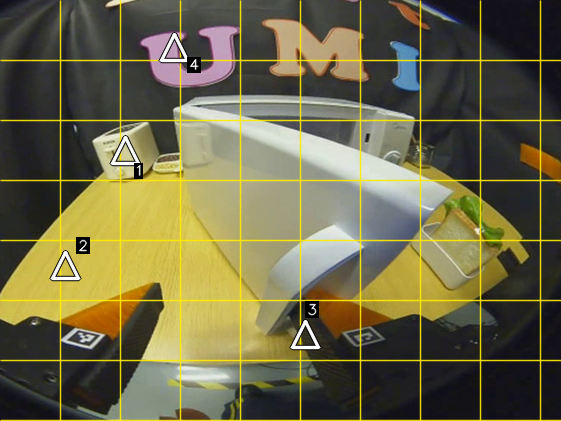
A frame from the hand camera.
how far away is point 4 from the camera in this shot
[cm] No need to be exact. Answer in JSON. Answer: {"result_cm": 49}
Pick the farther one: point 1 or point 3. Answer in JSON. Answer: {"result": "point 1"}
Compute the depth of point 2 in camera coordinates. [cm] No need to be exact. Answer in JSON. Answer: {"result_cm": 25}
